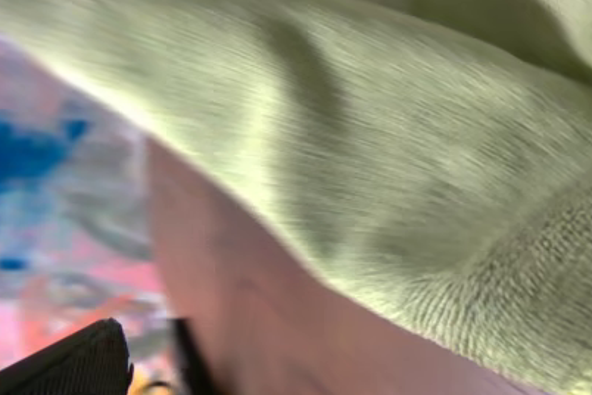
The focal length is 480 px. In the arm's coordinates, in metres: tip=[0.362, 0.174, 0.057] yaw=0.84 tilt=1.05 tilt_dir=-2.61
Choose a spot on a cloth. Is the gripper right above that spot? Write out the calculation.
Cloth: pixel (499, 103)
Spot straight below the gripper: (565, 291)
Error right in the image: about -0.011 m
Error up in the image: about 0.050 m
Image right, in the arm's axes = (cos(yaw), sin(yaw)) = (cos(0.84), sin(0.84)) = (0.667, 0.745)
Image up, in the arm's axes = (-sin(yaw), cos(yaw)) = (-0.745, 0.667)
Move = error right * image right + error up * image up = -0.011 * (0.667, 0.745) + 0.050 * (-0.745, 0.667) = (-0.045, 0.025) m
Target = tip + move = (0.362, 0.174) + (-0.045, 0.025) = (0.317, 0.199) m
Length of the move = sqrt((-0.045)^2 + 0.025^2) = 0.051 m
Lined up (within 0.02 m)? 0.051 >= 0.02, so no
